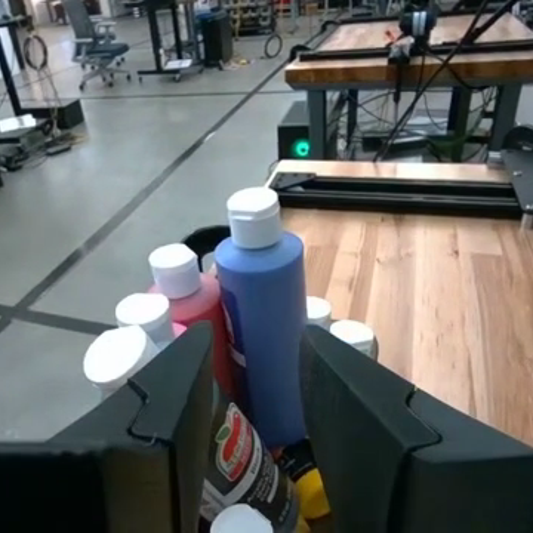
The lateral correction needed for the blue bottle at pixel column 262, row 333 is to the right.
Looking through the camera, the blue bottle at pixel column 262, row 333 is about 27 centimetres away.
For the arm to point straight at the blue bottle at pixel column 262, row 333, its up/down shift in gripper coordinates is 7 centimetres down.
